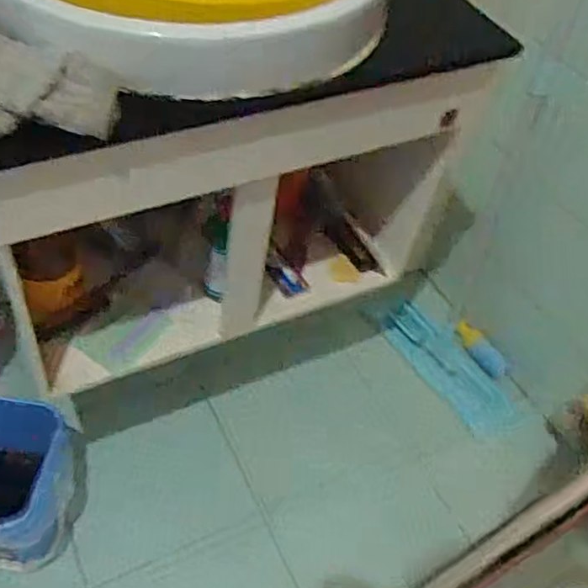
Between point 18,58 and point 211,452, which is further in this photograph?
point 211,452

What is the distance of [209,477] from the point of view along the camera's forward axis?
111.7 centimetres

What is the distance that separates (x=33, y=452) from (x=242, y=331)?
1.429 feet

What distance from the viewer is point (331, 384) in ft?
4.148

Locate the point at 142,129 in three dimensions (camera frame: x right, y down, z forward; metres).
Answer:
(-0.136, -0.148, 0.573)

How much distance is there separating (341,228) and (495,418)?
0.520 m

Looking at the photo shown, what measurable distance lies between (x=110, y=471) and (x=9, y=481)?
6.39 inches

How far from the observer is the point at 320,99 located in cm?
64.1

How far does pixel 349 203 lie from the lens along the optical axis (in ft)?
3.347

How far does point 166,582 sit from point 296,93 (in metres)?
0.801

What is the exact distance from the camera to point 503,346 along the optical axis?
4.607ft

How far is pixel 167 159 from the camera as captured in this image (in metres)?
0.607

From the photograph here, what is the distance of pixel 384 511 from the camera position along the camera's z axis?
114.7cm

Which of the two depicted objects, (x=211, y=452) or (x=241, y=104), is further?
(x=211, y=452)

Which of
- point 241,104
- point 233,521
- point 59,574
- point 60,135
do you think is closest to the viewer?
point 60,135

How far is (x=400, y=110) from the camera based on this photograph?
2.365 ft

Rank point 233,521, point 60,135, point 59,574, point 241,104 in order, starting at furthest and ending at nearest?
point 233,521 > point 59,574 > point 241,104 > point 60,135

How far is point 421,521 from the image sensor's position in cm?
114.6

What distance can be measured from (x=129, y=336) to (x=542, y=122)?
74.6 centimetres

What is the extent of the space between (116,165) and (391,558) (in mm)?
841

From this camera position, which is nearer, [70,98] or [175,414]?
[70,98]

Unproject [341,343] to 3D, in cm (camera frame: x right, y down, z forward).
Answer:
(9.7, 10.3, 138.2)

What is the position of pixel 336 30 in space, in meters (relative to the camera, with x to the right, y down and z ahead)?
(0.039, -0.239, 0.590)
